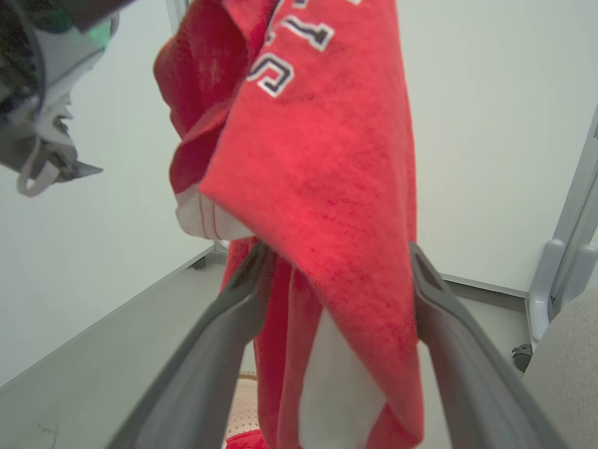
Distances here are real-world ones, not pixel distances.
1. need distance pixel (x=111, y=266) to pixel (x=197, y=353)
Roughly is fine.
80cm.
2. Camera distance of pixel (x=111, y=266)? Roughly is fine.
75cm.
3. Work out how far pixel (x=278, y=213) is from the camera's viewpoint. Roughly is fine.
7cm.
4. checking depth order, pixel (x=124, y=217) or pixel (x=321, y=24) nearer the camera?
Pixel (x=321, y=24).
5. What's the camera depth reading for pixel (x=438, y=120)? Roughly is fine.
65cm.
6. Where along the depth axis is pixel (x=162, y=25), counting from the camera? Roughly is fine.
73cm.
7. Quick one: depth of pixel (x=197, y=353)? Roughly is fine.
7cm.
